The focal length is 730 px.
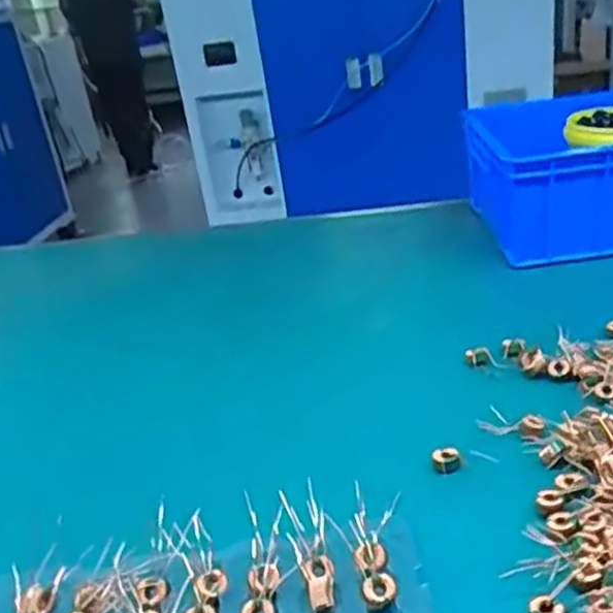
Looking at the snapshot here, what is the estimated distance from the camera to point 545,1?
245.0 cm

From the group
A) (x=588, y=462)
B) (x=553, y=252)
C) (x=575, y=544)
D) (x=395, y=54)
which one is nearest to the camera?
(x=575, y=544)

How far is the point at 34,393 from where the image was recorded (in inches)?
52.60

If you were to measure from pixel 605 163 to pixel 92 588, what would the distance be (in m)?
0.701

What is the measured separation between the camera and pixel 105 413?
4.519 feet

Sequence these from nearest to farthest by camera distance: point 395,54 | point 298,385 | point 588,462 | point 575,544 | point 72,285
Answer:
1. point 575,544
2. point 588,462
3. point 72,285
4. point 298,385
5. point 395,54

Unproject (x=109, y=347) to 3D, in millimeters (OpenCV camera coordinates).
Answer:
(-345, 74, 1329)

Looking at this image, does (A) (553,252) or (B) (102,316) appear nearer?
(A) (553,252)

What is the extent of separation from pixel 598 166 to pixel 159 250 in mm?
710

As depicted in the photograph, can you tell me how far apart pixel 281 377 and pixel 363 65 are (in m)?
1.369

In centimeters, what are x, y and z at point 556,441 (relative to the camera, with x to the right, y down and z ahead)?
(19.6, 10.5, 55.2)

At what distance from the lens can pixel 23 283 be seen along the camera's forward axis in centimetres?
119.0

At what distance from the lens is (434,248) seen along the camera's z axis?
123.1 cm

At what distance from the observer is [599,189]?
2.818ft

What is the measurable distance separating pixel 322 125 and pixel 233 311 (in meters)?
1.427

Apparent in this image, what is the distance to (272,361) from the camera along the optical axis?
4.476 ft

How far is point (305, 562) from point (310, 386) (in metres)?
0.909

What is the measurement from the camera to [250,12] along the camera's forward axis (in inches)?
95.00

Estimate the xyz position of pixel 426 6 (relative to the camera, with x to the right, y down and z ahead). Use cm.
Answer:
(36.3, -89.5, 223.1)

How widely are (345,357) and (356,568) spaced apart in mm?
900

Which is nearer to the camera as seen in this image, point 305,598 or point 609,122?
point 305,598

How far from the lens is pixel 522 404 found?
2.214 ft

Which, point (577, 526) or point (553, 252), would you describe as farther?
point (553, 252)
